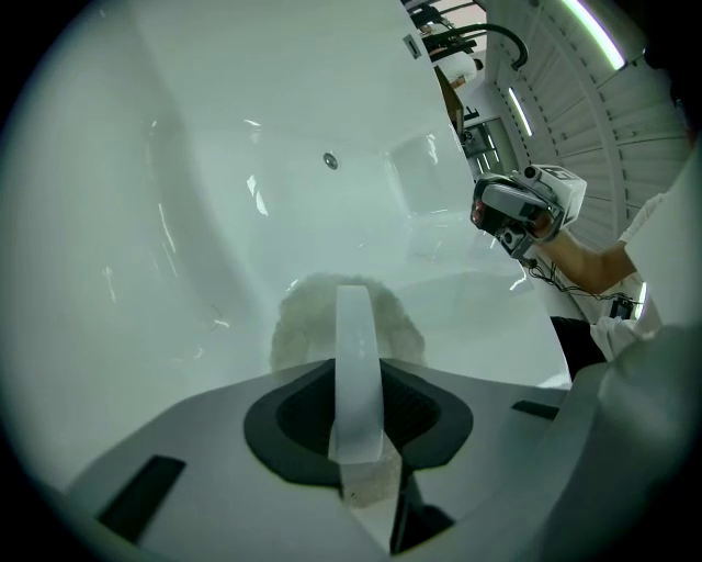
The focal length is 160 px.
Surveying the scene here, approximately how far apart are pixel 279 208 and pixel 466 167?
1007 millimetres

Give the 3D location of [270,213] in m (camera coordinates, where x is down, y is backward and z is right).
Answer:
(-0.160, -0.358, -0.195)

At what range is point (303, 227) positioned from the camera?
1.393ft

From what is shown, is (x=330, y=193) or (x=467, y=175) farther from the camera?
(x=467, y=175)

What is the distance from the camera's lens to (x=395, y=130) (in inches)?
24.84

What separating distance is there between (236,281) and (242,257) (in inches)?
2.05

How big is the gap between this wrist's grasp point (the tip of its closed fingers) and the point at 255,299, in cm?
29.7

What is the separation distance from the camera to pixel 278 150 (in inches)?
14.57

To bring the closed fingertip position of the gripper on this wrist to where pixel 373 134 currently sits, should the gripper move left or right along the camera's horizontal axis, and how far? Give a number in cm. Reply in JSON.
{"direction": "right", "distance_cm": 8.9}

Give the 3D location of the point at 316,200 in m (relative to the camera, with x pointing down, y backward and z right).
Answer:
(-0.243, -0.470, -0.108)

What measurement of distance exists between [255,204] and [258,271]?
0.16 metres

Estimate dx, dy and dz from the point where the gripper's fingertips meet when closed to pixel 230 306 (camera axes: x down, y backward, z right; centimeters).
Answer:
(-0.1, -16.8, -24.3)

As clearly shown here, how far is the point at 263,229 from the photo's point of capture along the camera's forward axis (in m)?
0.34

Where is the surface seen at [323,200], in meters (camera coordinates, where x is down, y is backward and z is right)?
(-0.252, -0.489, -0.091)

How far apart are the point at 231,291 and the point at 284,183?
1.010ft

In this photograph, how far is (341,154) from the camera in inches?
22.56

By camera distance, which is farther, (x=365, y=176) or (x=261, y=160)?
(x=365, y=176)

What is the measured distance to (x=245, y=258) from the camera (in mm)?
309

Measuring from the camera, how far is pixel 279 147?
14.57 inches

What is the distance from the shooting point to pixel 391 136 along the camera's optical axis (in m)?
0.68

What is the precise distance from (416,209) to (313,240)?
0.74 m

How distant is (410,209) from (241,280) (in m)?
0.93

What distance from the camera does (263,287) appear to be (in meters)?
0.33

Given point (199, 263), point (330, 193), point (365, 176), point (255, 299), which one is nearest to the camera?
point (199, 263)

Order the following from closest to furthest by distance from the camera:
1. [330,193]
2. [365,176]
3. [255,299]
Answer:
[255,299] < [330,193] < [365,176]

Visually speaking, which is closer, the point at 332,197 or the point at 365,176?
the point at 332,197
